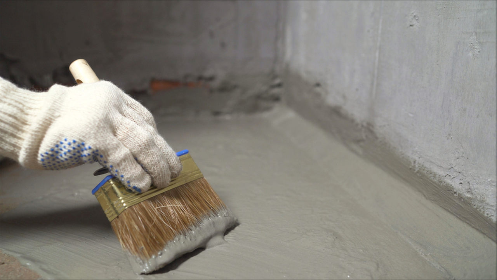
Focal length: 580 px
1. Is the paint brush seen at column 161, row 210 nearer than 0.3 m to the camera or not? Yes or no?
No
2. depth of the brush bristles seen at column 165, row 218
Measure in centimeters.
60.2 cm
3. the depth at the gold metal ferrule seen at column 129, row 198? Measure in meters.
0.592 m
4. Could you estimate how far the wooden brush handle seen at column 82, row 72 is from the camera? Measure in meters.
0.655 m
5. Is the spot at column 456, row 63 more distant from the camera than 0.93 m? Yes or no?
No
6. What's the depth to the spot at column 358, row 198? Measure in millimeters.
746 mm
